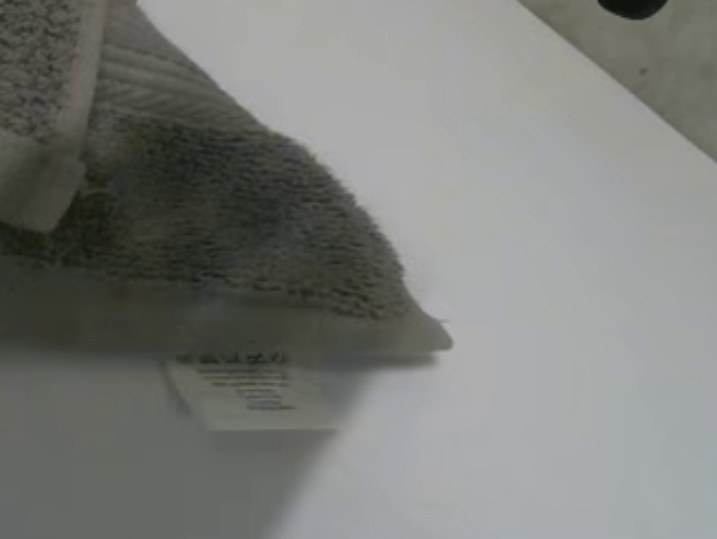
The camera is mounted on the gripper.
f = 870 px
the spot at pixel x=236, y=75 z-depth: 0.338 m
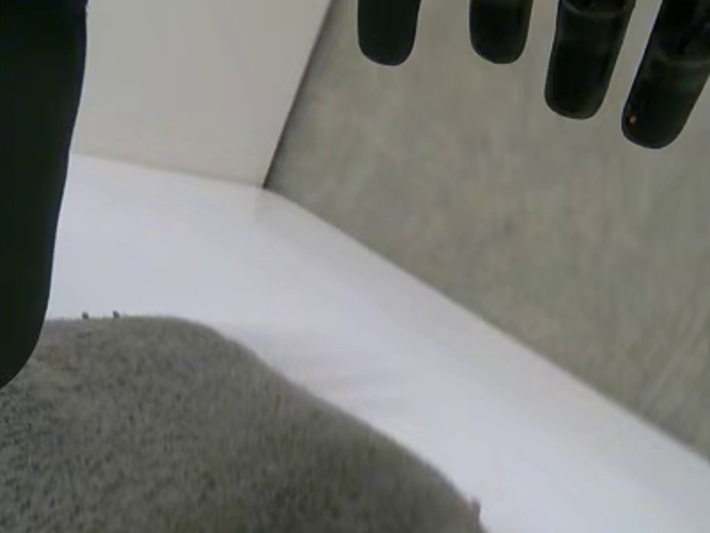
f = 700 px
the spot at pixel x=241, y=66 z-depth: 0.853 m
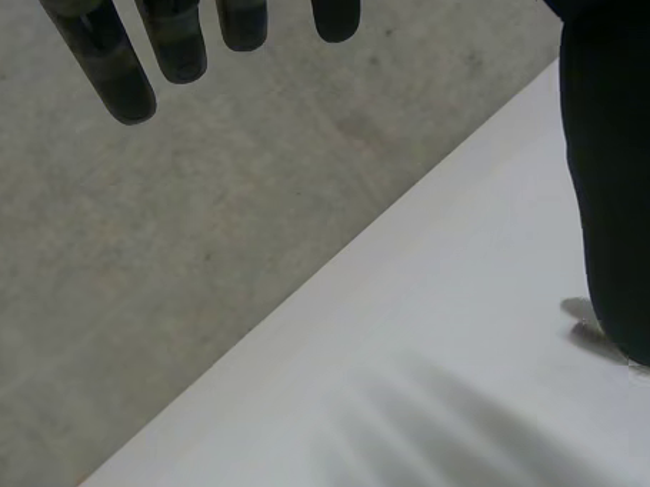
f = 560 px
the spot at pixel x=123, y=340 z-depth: 0.637 m
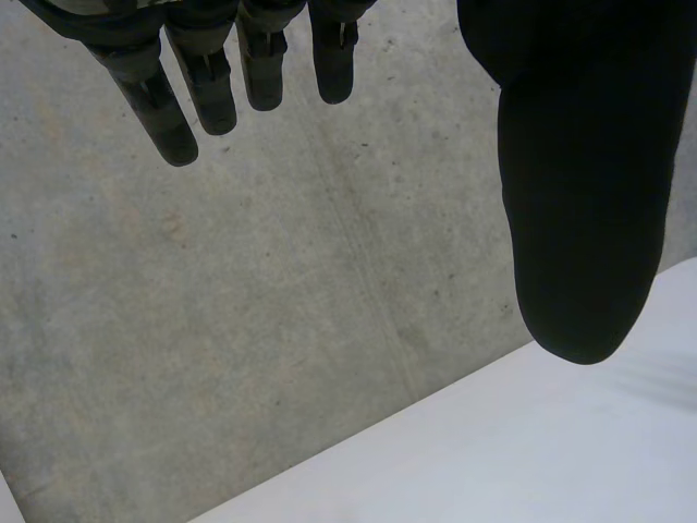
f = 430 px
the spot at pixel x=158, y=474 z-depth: 0.611 m
